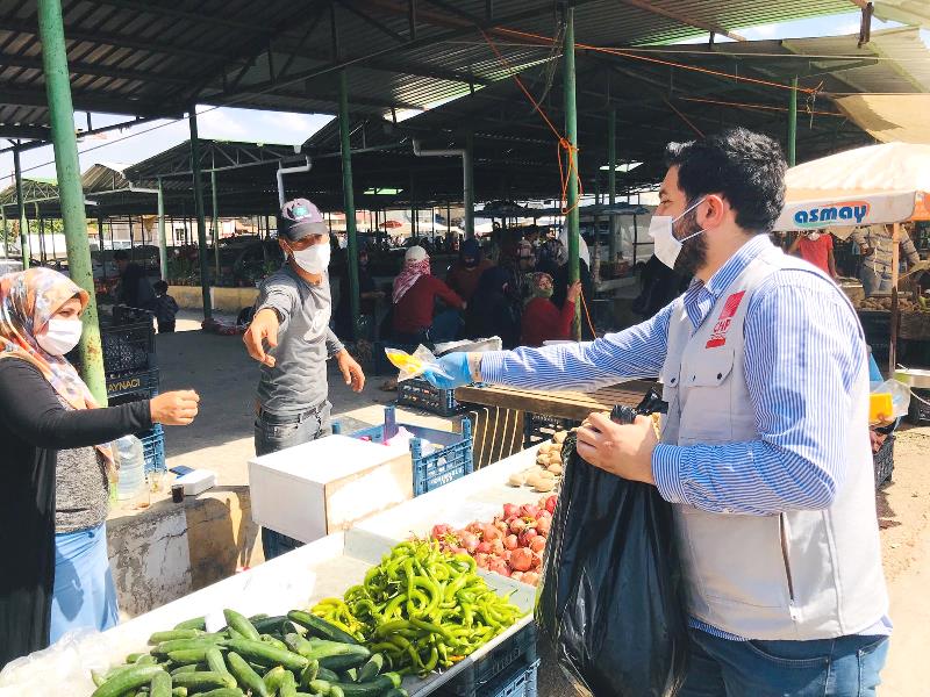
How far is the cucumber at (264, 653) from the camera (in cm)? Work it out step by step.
Edges: (229, 641), (303, 668)
True size ≈ 23.5 cm
Size in pixels = √((303 - 229)² + (668 - 641)²) = 79 px
Focal length ≈ 720 px
Distance = focal length × true size / size in pixels = 720 × 23.5 / 79 = 214.2 cm
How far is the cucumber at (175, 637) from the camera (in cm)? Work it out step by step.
Edges: (147, 640), (202, 632)
True size ≈ 17.8 cm
Size in pixels = √((202 - 147)² + (640 - 632)²) = 56 px
Distance = focal length × true size / size in pixels = 720 × 17.8 / 56 = 228.9 cm
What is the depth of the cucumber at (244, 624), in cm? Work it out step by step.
Edges: (223, 613), (260, 638)
True size ≈ 14.5 cm
Size in pixels = √((260 - 223)² + (638 - 613)²) = 45 px
Distance = focal length × true size / size in pixels = 720 × 14.5 / 45 = 232.0 cm
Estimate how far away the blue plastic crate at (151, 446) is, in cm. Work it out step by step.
Edges: (152, 425), (165, 471)
True size ≈ 30.0 cm
Size in pixels = √((165 - 152)² + (471 - 425)²) = 48 px
Distance = focal length × true size / size in pixels = 720 × 30.0 / 48 = 450.0 cm
